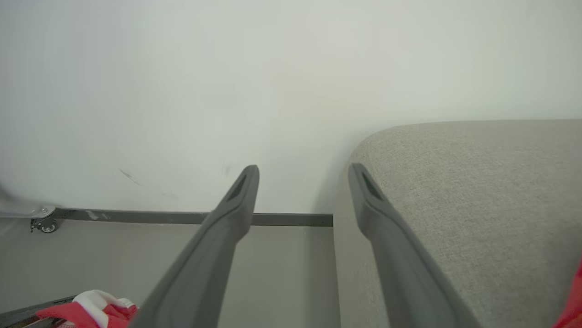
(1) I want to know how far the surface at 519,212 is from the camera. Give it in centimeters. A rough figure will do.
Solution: 18 centimeters
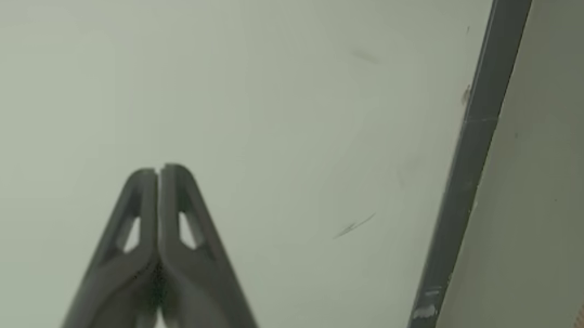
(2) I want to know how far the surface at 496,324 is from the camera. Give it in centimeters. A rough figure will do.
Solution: 79 centimeters
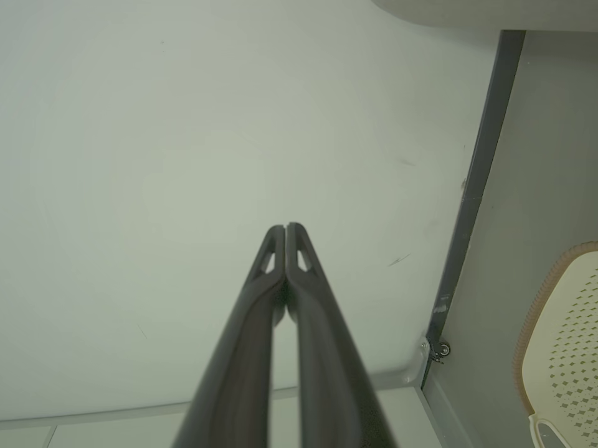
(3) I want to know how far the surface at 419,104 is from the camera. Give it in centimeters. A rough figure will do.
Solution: 57 centimeters
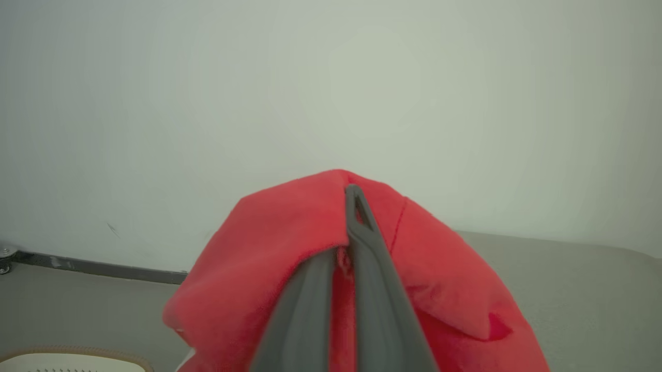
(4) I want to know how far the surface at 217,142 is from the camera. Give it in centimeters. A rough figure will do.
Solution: 60 centimeters
